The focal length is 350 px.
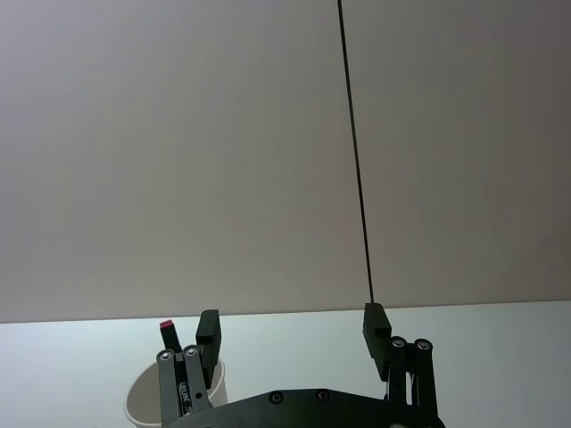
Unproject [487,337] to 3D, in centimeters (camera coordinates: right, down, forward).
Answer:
(26.7, 16.1, 45.5)

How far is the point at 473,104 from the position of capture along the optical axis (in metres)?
0.417

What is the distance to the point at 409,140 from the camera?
1.462ft

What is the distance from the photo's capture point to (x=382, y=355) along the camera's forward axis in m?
0.148

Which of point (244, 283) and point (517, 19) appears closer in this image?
point (517, 19)

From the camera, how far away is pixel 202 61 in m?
0.453

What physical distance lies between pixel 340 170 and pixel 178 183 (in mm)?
238

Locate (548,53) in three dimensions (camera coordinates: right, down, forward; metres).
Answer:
(0.292, -0.178, 0.385)

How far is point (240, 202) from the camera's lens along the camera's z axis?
518 mm

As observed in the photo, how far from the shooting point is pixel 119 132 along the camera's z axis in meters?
0.509

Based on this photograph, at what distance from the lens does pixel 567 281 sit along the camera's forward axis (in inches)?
18.84

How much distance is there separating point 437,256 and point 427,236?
0.035 m

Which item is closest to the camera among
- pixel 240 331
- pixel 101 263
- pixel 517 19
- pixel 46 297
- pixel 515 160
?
pixel 517 19

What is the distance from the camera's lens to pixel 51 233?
59.6 cm

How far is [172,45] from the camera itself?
1.481 ft

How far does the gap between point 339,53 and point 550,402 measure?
0.451 meters

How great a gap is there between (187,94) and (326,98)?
187 mm

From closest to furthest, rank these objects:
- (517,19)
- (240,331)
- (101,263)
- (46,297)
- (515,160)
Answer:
1. (517,19)
2. (515,160)
3. (240,331)
4. (101,263)
5. (46,297)

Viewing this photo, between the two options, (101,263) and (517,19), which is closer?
(517,19)

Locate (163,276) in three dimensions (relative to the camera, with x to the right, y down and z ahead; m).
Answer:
(-0.201, 0.105, 0.591)

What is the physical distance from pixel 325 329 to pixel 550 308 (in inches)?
12.34

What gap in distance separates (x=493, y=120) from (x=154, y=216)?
48.8cm

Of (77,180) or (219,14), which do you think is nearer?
(219,14)
